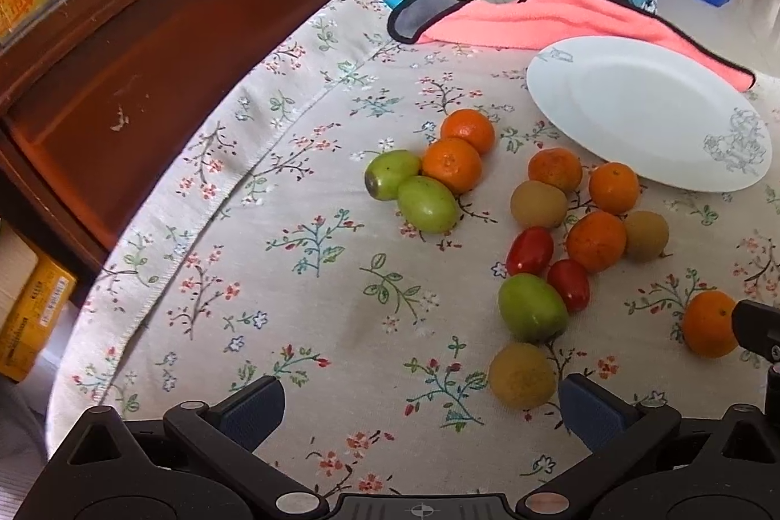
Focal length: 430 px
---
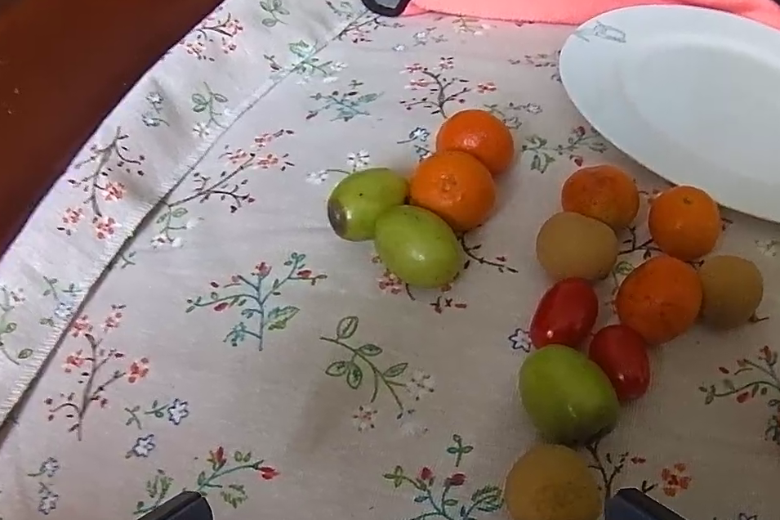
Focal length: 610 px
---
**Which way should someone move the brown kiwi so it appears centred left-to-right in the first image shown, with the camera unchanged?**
left

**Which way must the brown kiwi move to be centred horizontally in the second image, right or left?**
left

